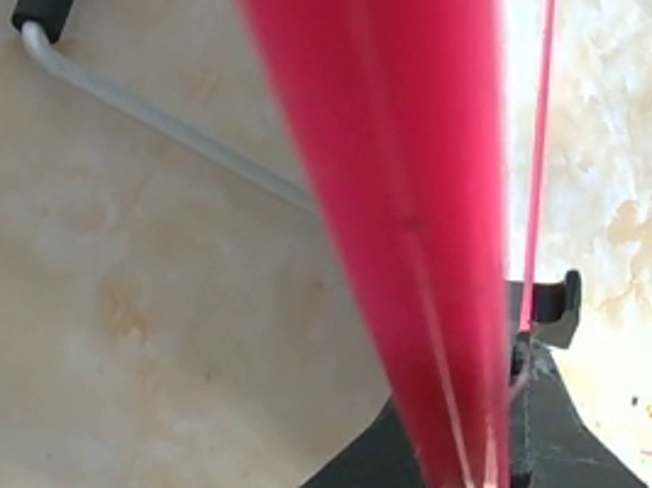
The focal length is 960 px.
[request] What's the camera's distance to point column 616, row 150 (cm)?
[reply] 34.7 centimeters.
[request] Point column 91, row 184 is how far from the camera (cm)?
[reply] 21.1 centimeters.
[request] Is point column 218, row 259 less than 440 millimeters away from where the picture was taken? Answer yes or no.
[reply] Yes.
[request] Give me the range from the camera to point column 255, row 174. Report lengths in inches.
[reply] 9.4 inches.
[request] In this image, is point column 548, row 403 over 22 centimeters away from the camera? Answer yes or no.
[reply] No.
